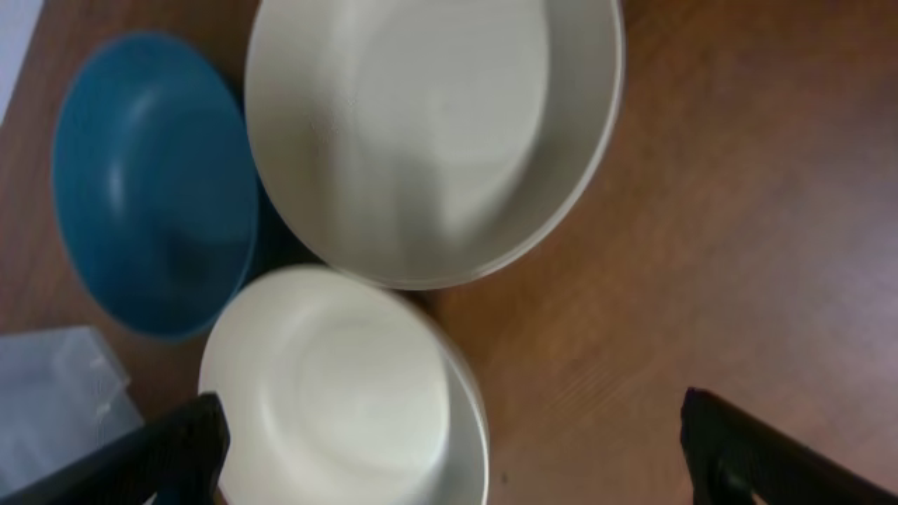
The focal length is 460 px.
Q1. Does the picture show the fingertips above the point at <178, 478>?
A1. Yes

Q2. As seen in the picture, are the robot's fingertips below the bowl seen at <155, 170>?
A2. Yes

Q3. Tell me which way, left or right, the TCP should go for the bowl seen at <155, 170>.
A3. Left

